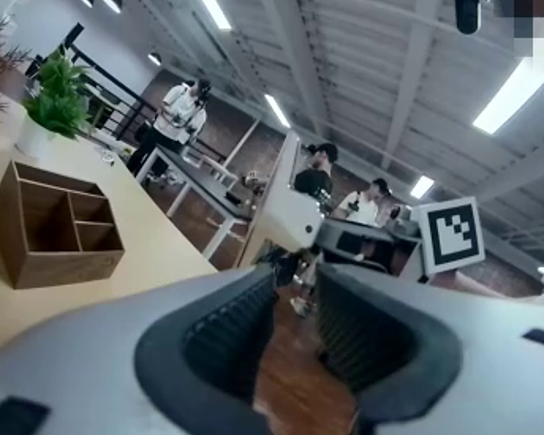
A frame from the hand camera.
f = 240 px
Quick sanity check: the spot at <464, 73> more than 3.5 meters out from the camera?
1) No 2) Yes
1) No
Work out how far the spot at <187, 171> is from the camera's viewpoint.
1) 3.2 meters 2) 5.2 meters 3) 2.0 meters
3) 2.0 meters
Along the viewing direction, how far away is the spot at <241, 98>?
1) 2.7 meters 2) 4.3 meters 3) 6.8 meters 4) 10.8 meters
2) 4.3 meters
